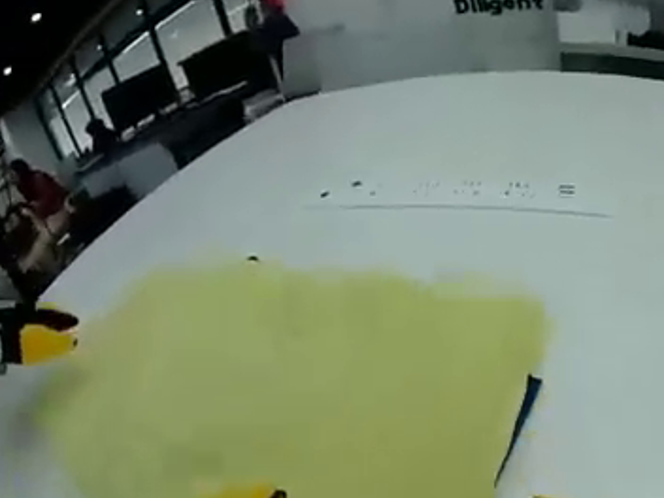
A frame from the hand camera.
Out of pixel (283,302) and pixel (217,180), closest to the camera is pixel (283,302).
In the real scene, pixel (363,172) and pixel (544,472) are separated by 35.9 centimetres, point to point.
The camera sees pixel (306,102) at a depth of 97.9 centimetres.
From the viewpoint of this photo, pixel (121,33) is 375.0 centimetres away.
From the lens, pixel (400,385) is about 17.5 centimetres away.
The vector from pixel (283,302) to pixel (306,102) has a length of 82.2 centimetres.
